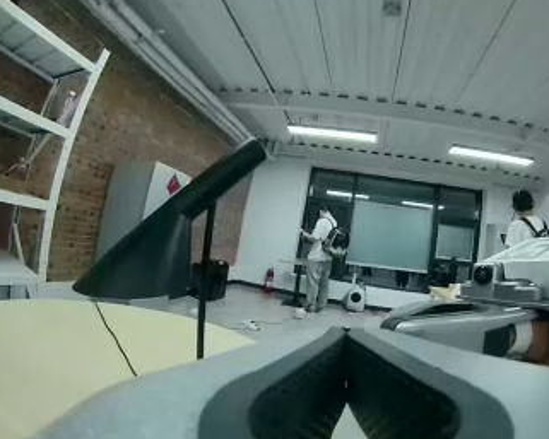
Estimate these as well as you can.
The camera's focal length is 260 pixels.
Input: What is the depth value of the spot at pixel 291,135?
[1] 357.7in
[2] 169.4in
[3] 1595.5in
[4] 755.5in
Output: [2]
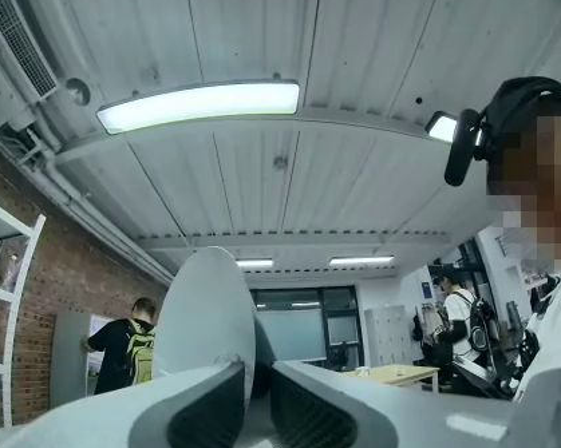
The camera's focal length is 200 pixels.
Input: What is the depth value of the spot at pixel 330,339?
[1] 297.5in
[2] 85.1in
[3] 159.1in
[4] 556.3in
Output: [3]
